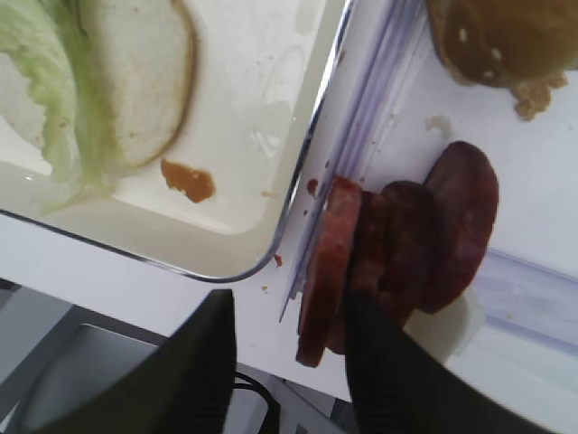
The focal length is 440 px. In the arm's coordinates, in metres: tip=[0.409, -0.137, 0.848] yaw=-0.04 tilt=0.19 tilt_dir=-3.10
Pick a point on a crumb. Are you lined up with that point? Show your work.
Crumb: at (312, 185)
Going straight down, the gripper lands at: (296, 307)
Offset right in the image ≈ -0.006 m (as if seen from straight overhead; perspective puts the point's pixel right of the landing spot)
Offset up in the image ≈ 0.010 m
Image right, in the arm's axes = (cos(yaw), sin(yaw)) = (cos(-0.04), sin(-0.04)) = (0.999, -0.040)
Image up, in the arm's axes = (-sin(yaw), cos(yaw)) = (0.040, 0.999)
Move = offset right · image right + offset up · image up = -0.006 · (0.999, -0.040) + 0.010 · (0.040, 0.999) = (-0.006, 0.010) m
Target = tip + move = (0.409, -0.137) + (-0.006, 0.010) = (0.403, -0.127) m
Distance to move = √((-0.006)² + 0.010²) = 0.012 m
Lined up (within 0.02 m)? 0.012 < 0.02, so yes
